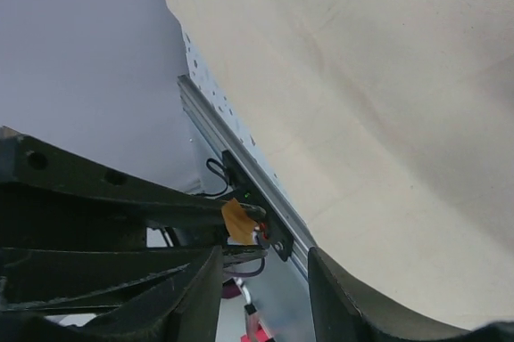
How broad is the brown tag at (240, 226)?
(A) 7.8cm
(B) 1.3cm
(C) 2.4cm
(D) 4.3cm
B
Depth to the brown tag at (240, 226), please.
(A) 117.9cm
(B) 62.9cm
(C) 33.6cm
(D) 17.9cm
D
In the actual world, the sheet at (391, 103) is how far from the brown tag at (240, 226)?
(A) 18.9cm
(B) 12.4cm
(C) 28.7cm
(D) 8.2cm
B
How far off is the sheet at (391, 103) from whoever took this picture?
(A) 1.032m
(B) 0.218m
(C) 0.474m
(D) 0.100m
B
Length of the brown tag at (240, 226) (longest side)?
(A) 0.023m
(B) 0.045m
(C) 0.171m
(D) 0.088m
A
